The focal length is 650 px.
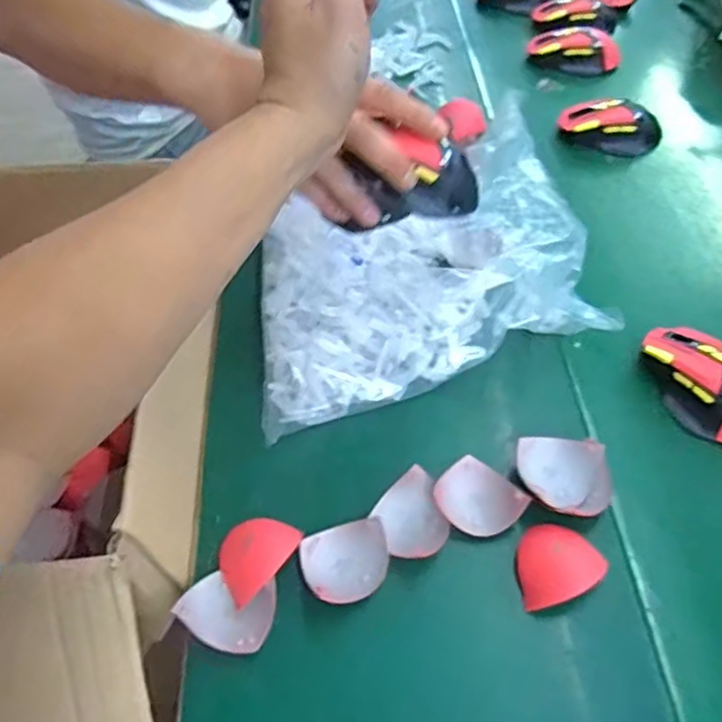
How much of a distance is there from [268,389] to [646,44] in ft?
2.507

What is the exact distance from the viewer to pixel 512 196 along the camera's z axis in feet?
1.883

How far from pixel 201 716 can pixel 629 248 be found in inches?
22.03

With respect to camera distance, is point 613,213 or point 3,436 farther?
point 613,213

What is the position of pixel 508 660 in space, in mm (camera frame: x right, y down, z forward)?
(92, 188, 408)

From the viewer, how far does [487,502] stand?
1.491ft

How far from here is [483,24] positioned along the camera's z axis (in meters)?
0.932

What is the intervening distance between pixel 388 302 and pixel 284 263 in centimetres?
10.0

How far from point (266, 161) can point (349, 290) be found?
0.742 feet

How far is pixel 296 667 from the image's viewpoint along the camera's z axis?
407mm

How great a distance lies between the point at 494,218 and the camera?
57.4 cm

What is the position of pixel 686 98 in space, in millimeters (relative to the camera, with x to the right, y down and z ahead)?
(425, -342, 847)

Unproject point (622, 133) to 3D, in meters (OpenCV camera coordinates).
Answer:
(0.298, -0.259, 0.740)

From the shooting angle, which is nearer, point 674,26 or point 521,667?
point 521,667

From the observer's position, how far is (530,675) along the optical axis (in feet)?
1.322

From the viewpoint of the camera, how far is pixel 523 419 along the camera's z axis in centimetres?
53.9

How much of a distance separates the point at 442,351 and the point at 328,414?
112mm

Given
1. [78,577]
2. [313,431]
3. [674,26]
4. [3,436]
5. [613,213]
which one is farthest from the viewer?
[674,26]

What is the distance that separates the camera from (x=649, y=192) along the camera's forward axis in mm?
704

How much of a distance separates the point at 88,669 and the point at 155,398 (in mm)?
190

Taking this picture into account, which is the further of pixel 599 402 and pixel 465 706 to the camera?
pixel 599 402

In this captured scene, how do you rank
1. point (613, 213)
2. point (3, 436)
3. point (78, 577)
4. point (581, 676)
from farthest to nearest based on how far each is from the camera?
1. point (613, 213)
2. point (581, 676)
3. point (78, 577)
4. point (3, 436)

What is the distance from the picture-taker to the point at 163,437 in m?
0.480
